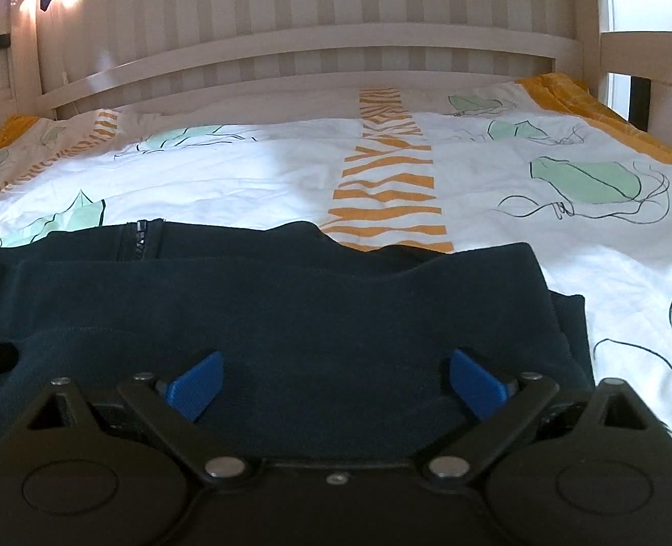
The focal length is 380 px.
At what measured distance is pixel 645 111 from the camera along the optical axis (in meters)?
0.555

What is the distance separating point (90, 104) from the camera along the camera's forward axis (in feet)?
3.372

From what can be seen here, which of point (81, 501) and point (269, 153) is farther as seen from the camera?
point (269, 153)

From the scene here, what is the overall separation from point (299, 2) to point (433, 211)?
91.8cm

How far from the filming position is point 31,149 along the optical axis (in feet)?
2.607

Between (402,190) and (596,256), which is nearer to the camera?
(596,256)

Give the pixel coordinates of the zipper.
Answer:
[138,240]

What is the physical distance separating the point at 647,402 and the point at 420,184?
279 millimetres

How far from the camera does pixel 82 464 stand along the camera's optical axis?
0.160ft

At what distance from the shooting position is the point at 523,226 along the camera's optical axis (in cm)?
26.2

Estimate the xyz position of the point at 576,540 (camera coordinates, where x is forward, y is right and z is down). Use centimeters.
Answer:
(3.4, 3.3, 3.7)

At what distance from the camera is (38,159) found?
2.510 ft

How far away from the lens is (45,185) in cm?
56.0

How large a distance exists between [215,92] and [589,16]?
1.087m

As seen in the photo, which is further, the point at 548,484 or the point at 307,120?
the point at 307,120

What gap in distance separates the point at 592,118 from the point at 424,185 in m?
0.534

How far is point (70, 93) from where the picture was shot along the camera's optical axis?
99.0 cm

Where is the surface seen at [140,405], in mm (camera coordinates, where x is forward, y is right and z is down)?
(74, -44, 30)

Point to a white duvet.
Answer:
(514, 235)
